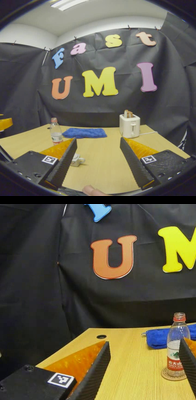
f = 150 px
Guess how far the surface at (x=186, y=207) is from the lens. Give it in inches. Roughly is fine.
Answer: Roughly 23 inches
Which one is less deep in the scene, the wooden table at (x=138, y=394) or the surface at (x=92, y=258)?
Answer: The wooden table at (x=138, y=394)
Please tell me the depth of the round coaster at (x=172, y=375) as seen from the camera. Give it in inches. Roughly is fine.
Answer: Roughly 13 inches
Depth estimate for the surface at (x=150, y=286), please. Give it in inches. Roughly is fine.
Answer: Roughly 28 inches
